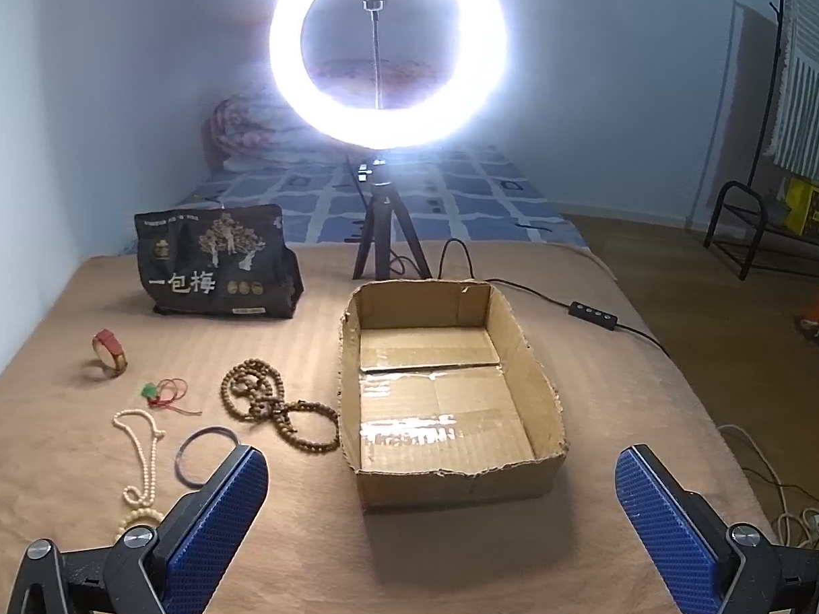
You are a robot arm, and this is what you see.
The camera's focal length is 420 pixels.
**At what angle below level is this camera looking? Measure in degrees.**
approx. 33 deg

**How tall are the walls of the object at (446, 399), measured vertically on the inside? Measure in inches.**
approx. 2 in

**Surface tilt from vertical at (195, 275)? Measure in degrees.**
approx. 19 deg

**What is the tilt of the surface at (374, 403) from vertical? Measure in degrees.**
approx. 89 deg

